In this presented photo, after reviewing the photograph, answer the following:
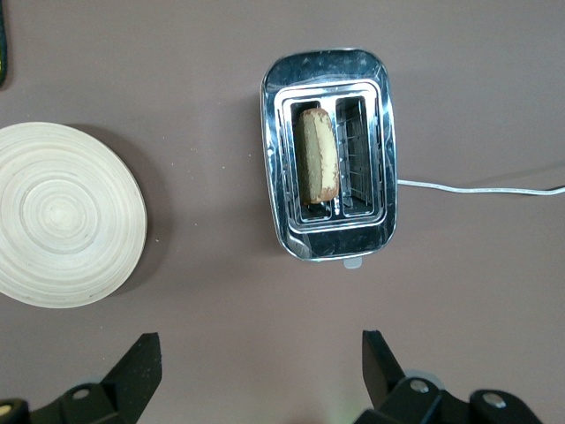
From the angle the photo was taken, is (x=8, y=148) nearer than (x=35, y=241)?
Yes

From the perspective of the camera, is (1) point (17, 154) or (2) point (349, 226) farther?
(1) point (17, 154)

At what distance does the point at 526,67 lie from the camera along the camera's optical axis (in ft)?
1.849

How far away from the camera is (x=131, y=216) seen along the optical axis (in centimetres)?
54.9

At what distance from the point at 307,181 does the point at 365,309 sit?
0.336 metres

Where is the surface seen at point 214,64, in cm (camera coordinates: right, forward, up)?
(-11.1, 54.3, 23.7)

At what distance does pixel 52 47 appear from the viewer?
530 millimetres

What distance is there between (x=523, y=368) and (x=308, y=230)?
577 mm

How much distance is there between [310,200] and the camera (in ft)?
1.325

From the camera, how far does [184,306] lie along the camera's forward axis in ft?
2.007

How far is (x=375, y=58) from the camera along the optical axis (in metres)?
0.383

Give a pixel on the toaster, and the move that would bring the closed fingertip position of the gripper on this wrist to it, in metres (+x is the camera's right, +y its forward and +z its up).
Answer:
(336, 242), offset (0.074, 0.249, 0.025)

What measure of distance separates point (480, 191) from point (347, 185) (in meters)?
0.271

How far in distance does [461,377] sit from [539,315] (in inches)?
7.44

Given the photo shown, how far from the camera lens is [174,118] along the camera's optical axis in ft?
1.822

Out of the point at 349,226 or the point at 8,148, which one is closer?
the point at 349,226

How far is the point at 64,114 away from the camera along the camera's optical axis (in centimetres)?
55.0

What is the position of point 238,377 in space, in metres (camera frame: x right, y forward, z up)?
(-0.086, 0.638, -0.308)
